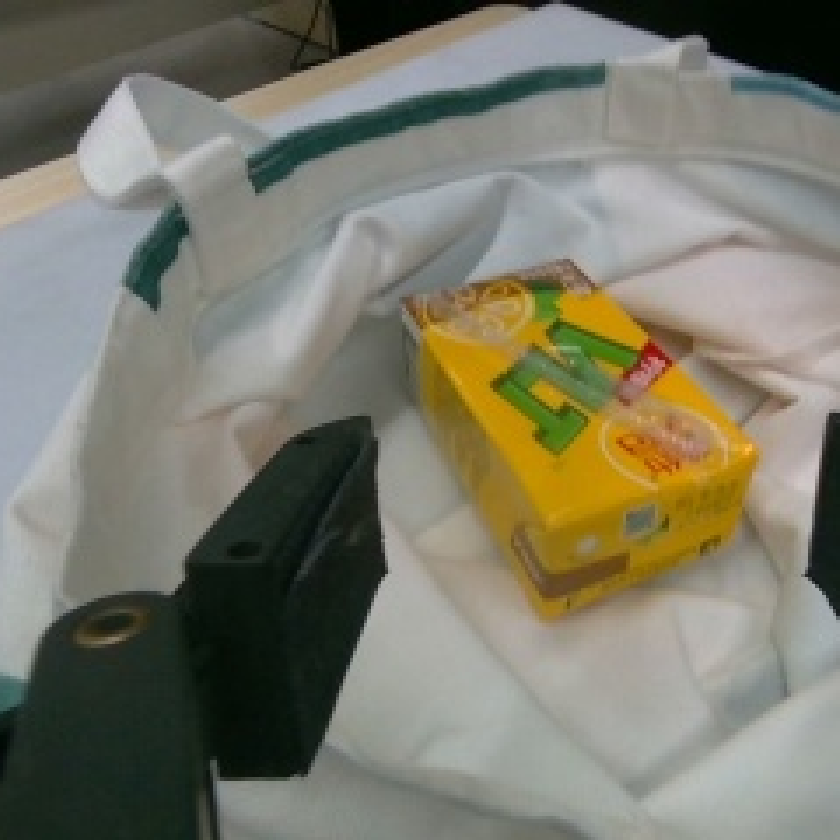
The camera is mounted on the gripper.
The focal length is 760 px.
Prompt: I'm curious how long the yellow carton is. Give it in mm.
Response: Approx. 108 millimetres.

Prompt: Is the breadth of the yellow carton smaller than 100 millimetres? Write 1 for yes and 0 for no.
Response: 1

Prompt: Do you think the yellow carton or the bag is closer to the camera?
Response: The yellow carton.

